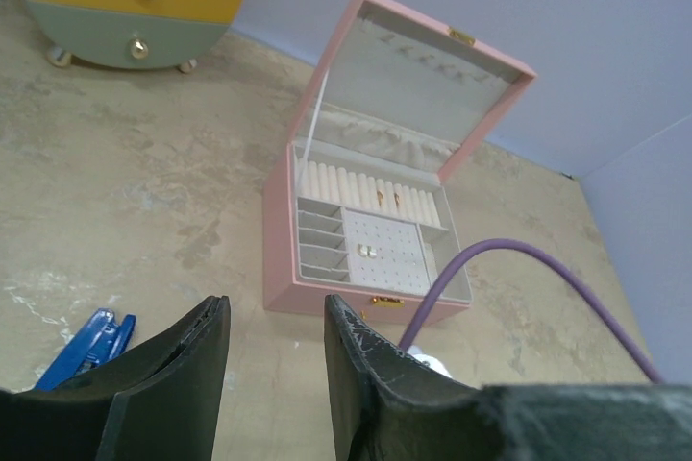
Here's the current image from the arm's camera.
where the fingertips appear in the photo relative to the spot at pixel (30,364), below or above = above
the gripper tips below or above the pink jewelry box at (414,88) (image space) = below
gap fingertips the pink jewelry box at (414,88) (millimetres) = 386
